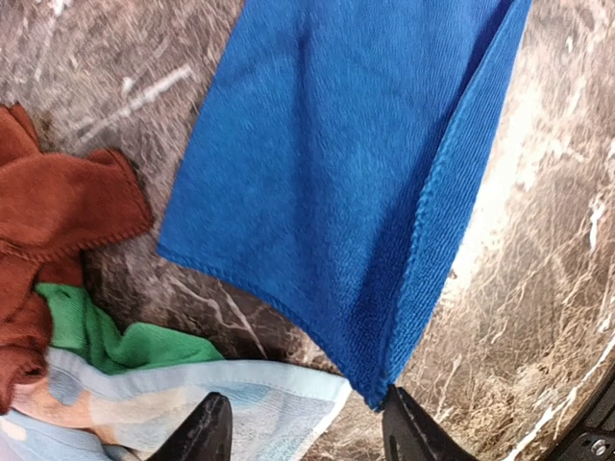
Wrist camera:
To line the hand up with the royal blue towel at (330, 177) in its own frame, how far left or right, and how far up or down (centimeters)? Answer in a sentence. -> In the gripper's own frame, pointing the fingers straight at the royal blue towel at (330, 177) calls for a shift of 1.0 cm right and 5.2 cm up.
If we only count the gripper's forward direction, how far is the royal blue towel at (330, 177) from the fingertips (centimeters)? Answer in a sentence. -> In the gripper's forward direction, the gap from the tips to the royal blue towel at (330, 177) measures 7.3 cm.
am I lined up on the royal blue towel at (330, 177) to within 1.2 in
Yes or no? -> No
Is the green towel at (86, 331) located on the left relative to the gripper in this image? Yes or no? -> Yes
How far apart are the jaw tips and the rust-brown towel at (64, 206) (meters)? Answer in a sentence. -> The straight-line distance between the gripper tips and the rust-brown towel at (64, 206) is 0.165 m.
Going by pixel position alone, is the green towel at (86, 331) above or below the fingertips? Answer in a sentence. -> The green towel at (86, 331) appears above the fingertips in the image.
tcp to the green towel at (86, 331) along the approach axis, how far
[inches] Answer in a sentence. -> Counting only the direction the gripper points, the green towel at (86, 331) is ahead of the jaw tips by 2.6 in.
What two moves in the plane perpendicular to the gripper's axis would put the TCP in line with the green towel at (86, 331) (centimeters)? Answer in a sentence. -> The sideways and vertical offset from the gripper's axis to the green towel at (86, 331) is 13.4 cm left and 3.8 cm down.
